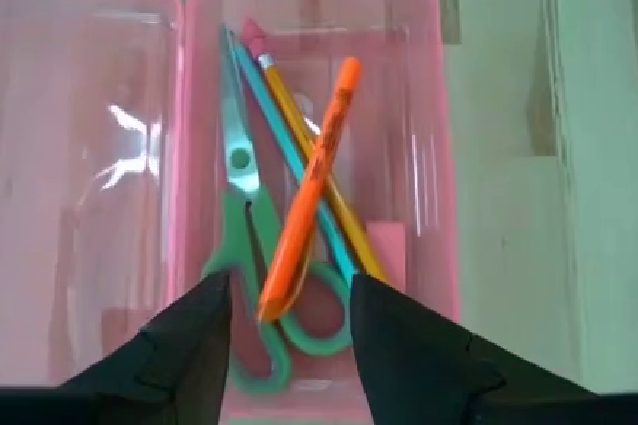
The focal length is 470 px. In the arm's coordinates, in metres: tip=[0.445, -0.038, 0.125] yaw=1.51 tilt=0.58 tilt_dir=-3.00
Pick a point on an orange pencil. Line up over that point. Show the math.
Orange pencil: at (276, 300)
Going straight down, the gripper lands at: (309, 309)
Offset right in the picture ≈ -0.015 m
Offset up in the picture ≈ 0.004 m
Picture right, in the arm's axes = (cos(yaw), sin(yaw)) = (cos(1.51), sin(1.51)) = (0.061, 0.998)
Picture up, in the arm's axes = (-sin(yaw), cos(yaw)) = (-0.998, 0.061)
Move = offset right * picture right + offset up * picture up = -0.015 * (0.061, 0.998) + 0.004 * (-0.998, 0.061) = (-0.005, -0.015) m
New position = tip + move = (0.445, -0.038) + (-0.005, -0.015) = (0.440, -0.053) m
Length of the move = sqrt((-0.005)^2 + (-0.015)^2) = 0.016 m
Lined up to begin with (within 0.02 m)? 0.016 < 0.02, so yes
